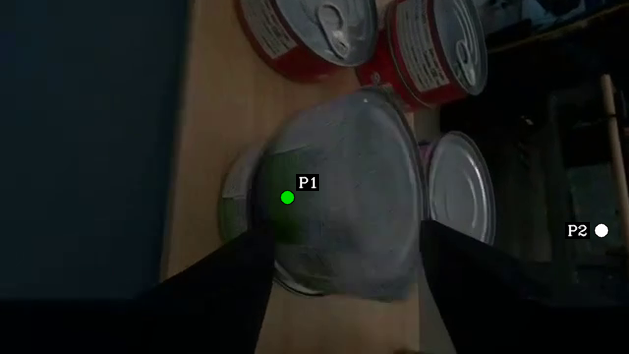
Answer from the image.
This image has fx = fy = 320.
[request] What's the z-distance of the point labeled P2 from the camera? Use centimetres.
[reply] 196.6
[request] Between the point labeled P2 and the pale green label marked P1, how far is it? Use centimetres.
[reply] 259.5
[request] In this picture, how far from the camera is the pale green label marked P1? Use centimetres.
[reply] 11.2
